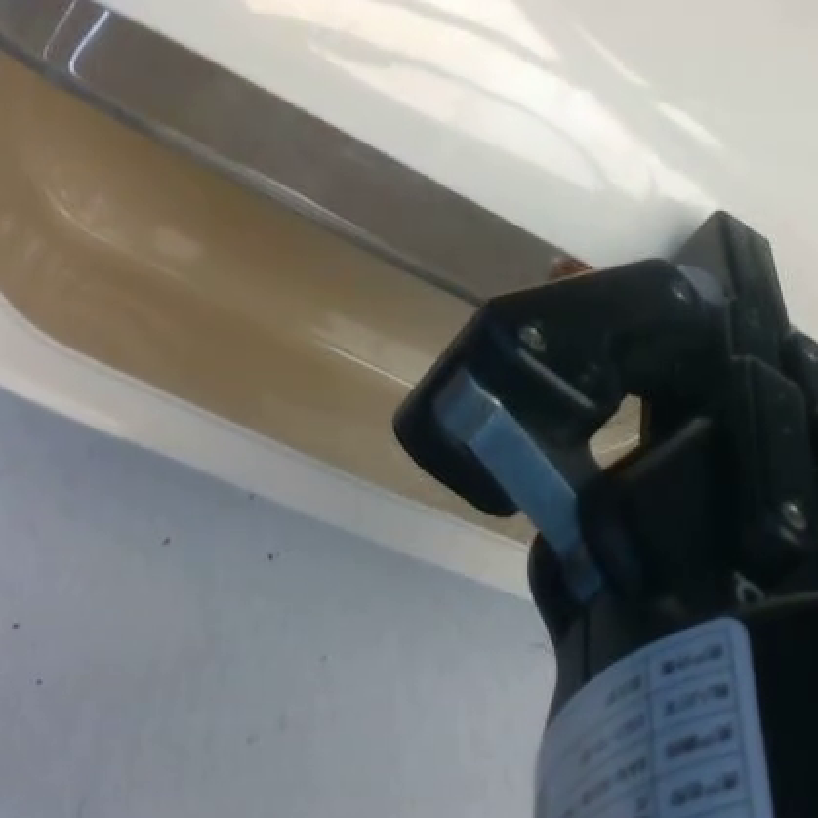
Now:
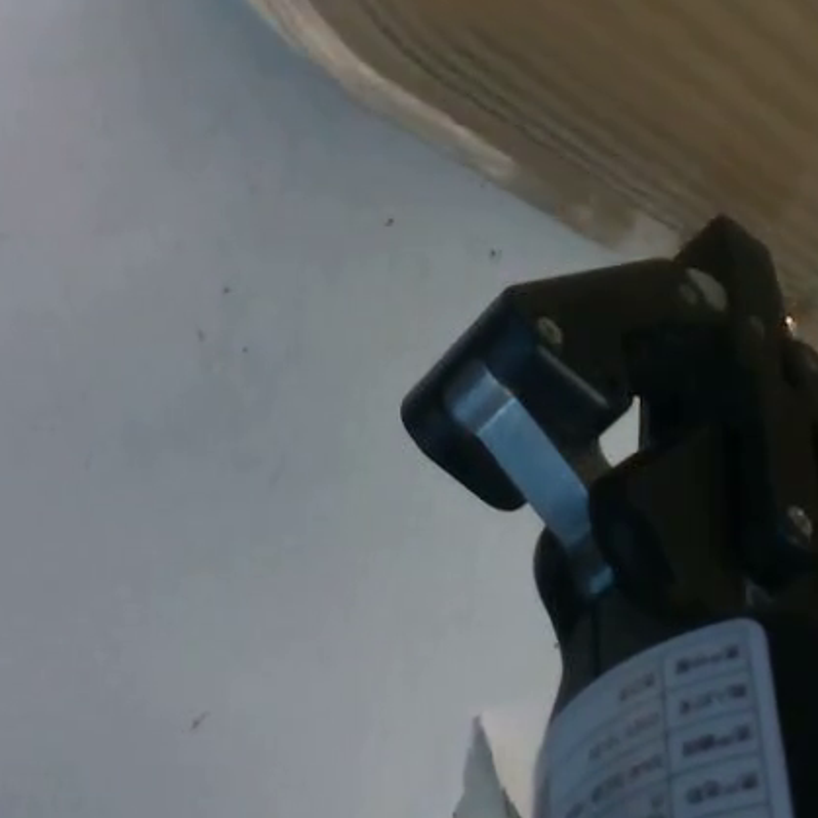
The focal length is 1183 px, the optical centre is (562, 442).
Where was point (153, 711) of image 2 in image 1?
out of view
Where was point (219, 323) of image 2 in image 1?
[10, 657]
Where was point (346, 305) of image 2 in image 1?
[133, 625]
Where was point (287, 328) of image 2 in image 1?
[78, 655]
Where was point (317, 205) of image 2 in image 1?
[94, 535]
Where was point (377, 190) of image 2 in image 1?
[150, 514]
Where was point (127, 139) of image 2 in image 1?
out of view
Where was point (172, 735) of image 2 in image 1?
out of view
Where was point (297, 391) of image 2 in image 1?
[94, 716]
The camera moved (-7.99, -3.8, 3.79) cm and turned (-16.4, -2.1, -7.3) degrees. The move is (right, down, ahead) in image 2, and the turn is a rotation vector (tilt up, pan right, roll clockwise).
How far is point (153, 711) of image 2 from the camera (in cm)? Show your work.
Same point in image 1: out of view, so can't triangulate
Depth ≈ 63.0 cm
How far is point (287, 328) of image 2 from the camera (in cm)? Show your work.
Same point in image 1: (78, 655)
Lens distortion: small
Corrected for the turn = (78, 655) rotated by (16.4, 2.1, 7.3) degrees = (128, 254)
Disparity in x = 128 - 287 = -159 px
Pixels from centre = 128 - 562 = -434 px
Depth = (focal length × move right - pixels from centre × move ahead) / disparity = (1183 × (-7.99) - (-434) × 3.79) / (-159) = (-9452.17 - (-1644.86)) / (-159) = -7807.31 / (-159) = 49.1 cm
